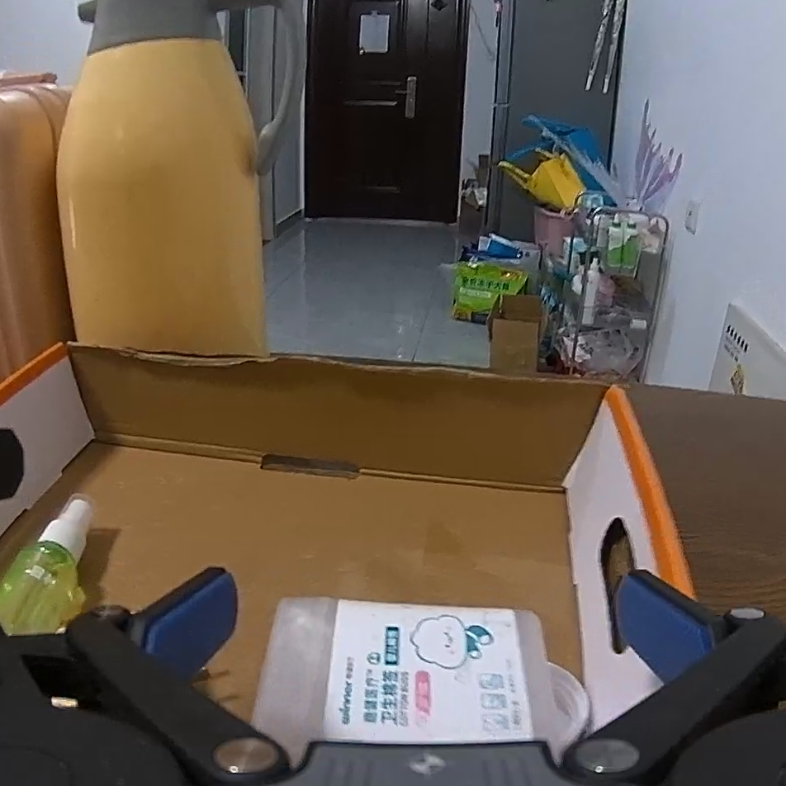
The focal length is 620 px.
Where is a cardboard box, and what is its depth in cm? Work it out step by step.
Location: (517, 317)
Edge pixels: (489, 333), (542, 333)
Span in pixels = 542 - 489 = 53 px
True span: about 17.7 cm
Depth = focal length * true span / span in pixels = 620 * 17.7 / 53 = 207.1 cm
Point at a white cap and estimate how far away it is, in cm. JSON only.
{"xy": [67, 529], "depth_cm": 25.1}
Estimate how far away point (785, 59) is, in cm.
93.8
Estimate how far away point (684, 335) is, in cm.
161.0
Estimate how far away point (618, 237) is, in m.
1.66
